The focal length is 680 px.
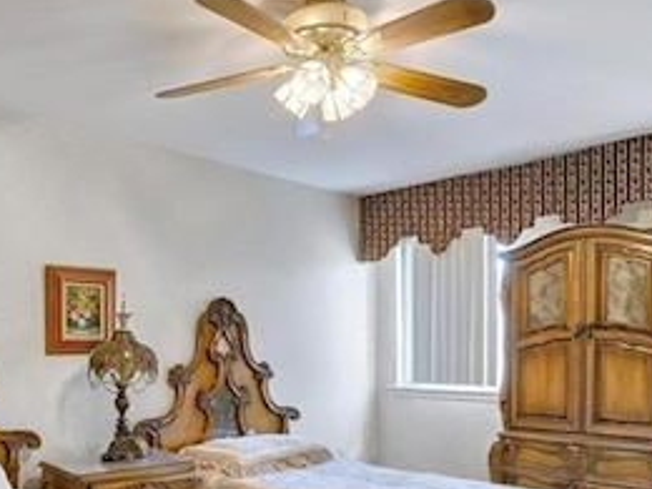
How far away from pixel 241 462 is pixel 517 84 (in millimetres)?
2237

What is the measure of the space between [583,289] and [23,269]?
311 cm

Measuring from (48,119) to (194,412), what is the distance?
1.84m

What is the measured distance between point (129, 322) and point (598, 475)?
9.21 feet

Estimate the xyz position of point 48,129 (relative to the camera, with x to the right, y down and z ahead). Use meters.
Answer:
(-1.44, -0.58, 3.49)

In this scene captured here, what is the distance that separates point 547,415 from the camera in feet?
13.8

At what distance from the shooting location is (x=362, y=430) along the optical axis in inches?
206

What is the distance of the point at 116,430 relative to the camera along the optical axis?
3.48 meters

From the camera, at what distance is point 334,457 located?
13.1 feet

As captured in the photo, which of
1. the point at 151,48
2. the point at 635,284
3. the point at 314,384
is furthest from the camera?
the point at 314,384

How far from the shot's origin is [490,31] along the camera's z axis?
267 cm

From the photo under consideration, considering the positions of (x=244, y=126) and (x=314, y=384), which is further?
(x=314, y=384)

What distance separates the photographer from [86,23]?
8.07ft

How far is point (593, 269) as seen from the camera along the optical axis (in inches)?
162

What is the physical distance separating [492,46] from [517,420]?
2449 millimetres

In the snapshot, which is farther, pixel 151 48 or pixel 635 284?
pixel 635 284

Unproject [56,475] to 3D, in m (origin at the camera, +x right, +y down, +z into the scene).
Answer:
(-1.31, 1.12, 3.03)

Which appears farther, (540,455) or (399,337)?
(399,337)

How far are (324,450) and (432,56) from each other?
2245mm

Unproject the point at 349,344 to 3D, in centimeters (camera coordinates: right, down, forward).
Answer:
(16, 80, 522)

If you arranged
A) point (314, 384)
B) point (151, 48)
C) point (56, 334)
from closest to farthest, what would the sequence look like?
point (151, 48) → point (56, 334) → point (314, 384)

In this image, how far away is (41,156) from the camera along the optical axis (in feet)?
11.3

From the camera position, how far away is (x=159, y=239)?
3957mm
